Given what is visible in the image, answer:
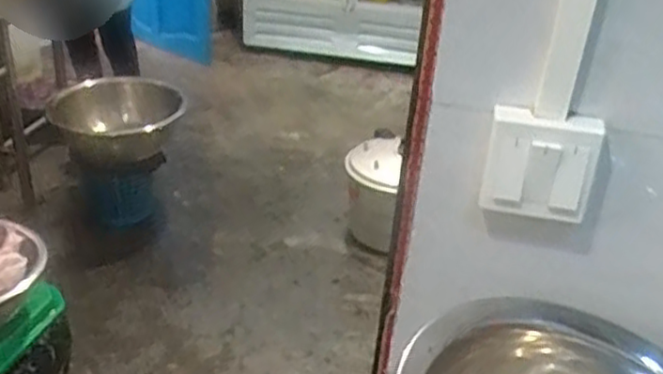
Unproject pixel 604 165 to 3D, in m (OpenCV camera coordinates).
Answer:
(0.222, -0.017, 0.578)

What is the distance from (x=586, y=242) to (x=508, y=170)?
0.108 meters

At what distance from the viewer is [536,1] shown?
524 mm

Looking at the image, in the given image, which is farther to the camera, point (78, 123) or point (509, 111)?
point (78, 123)

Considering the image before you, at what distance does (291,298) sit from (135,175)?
0.675 meters

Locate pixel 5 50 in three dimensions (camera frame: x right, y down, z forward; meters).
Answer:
(-0.945, -0.396, 2.057)

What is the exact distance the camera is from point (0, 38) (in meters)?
2.094

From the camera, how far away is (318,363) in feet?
6.381

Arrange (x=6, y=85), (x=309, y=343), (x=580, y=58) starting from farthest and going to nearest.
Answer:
(x=6, y=85), (x=309, y=343), (x=580, y=58)

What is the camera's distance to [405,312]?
27.04 inches

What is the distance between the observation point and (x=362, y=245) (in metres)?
2.330

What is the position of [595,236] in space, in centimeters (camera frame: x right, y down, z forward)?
(22.7, 4.2, 60.9)

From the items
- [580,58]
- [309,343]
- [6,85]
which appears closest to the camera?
[580,58]

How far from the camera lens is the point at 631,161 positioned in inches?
22.69

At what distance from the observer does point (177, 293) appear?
2137mm

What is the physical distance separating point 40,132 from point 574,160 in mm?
2162

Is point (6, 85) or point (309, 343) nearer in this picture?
point (309, 343)

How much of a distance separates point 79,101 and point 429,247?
1868 millimetres

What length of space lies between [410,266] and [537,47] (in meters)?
0.242

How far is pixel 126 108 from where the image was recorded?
236.9 centimetres

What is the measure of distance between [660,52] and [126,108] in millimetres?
2057

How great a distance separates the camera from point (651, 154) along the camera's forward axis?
0.575 meters
